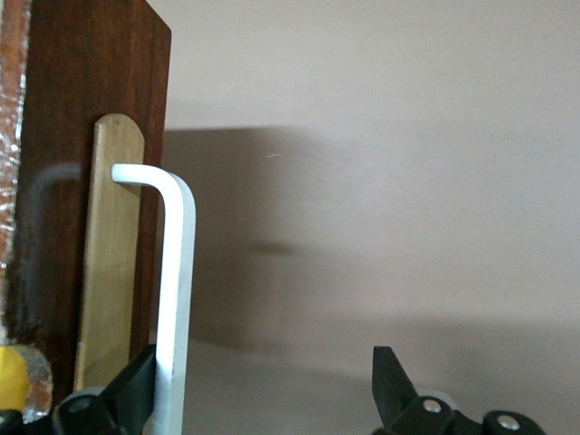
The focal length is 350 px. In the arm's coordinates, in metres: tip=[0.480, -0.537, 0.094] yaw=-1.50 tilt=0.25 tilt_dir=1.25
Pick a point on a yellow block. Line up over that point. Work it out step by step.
Yellow block: pixel (21, 387)
Going straight down, the gripper lands at: (310, 304)
Offset right in the picture ~ -0.076 m
Offset up in the picture ~ 0.003 m
Picture right, in the arm's axes = (cos(yaw), sin(yaw)) = (cos(-1.50), sin(-1.50)) = (0.071, -0.997)
Picture up, in the arm's axes = (-sin(yaw), cos(yaw)) = (0.997, 0.071)
Move = offset right * picture right + offset up * picture up = -0.076 * (0.071, -0.997) + 0.003 * (0.997, 0.071) = (-0.002, 0.076) m
New position = tip + move = (0.480, -0.537) + (-0.002, 0.076) = (0.478, -0.461) m
Distance to move = sqrt((-0.002)**2 + 0.076**2) = 0.076 m
Lined up before moving (within 0.02 m)? 0.076 >= 0.02, so no
